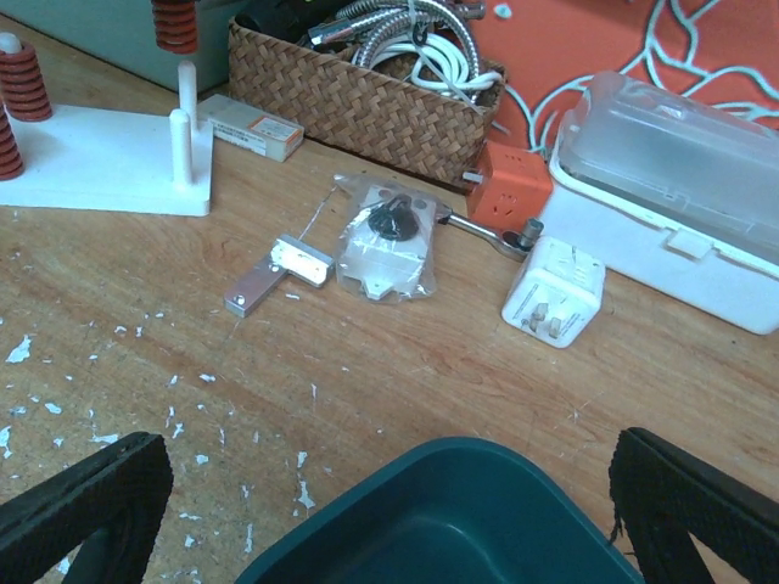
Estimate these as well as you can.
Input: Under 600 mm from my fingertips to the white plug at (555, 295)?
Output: Yes.
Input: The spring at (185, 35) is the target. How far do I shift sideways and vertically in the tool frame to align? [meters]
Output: Shift 0.15 m to the left and 0.08 m up.
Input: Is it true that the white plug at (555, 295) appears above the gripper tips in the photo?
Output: Yes.
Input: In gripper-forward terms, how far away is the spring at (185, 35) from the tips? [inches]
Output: Looks like 12 in.
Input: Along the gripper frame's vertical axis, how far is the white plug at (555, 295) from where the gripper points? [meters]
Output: The gripper should go 0.08 m down.
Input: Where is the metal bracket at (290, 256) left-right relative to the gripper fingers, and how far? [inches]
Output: Approximately 3 in to the left.
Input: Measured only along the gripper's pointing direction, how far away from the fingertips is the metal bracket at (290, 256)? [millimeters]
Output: About 245 mm, forward only.
